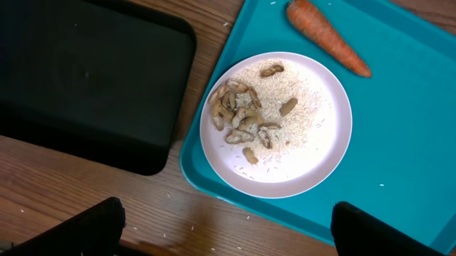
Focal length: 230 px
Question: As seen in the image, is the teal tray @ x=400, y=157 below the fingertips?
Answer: no

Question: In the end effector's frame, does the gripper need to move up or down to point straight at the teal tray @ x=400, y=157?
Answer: down

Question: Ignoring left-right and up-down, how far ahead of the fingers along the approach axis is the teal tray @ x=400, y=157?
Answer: roughly 19.2cm

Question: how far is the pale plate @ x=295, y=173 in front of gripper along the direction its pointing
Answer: roughly 18.5cm

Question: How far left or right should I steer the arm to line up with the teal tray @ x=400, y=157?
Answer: 23.3cm right

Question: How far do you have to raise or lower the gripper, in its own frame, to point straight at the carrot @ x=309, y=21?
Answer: 6.7cm up

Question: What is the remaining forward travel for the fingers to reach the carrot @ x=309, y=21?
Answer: roughly 20.2cm

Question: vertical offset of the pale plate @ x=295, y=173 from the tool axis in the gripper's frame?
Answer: 12.2cm down

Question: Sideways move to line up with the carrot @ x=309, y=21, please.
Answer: 8.7cm right

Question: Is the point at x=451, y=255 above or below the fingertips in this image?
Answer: below

